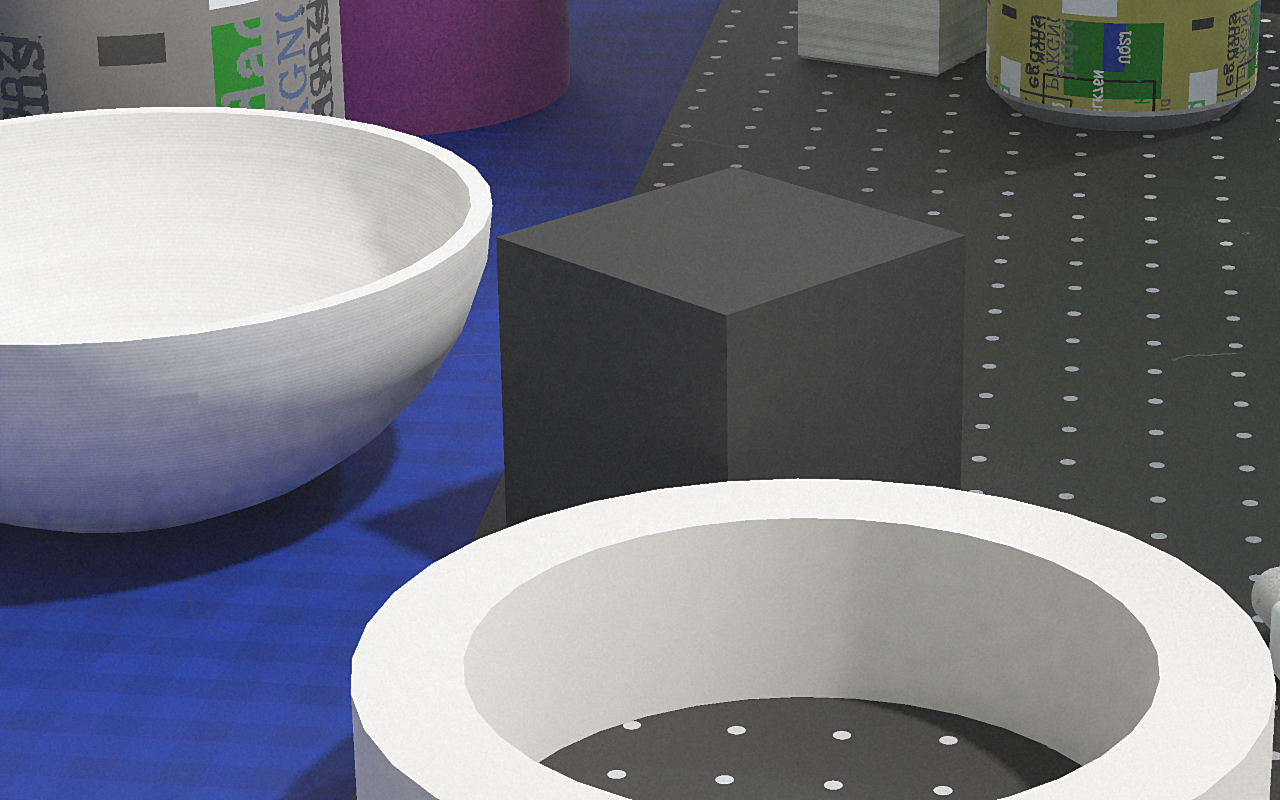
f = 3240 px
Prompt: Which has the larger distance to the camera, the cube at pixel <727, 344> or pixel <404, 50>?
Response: Farther: pixel <404, 50>

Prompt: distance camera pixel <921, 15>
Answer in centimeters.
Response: That's 65.9 cm.

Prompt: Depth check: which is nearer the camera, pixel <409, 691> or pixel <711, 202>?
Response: Going with pixel <409, 691>.

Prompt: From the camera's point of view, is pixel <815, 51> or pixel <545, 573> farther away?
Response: Pixel <815, 51> is more distant.

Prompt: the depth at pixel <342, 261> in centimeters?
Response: Depth: 49.9 cm.

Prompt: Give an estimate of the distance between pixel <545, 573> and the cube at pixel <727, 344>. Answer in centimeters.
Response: Estimated: 4.2 cm.

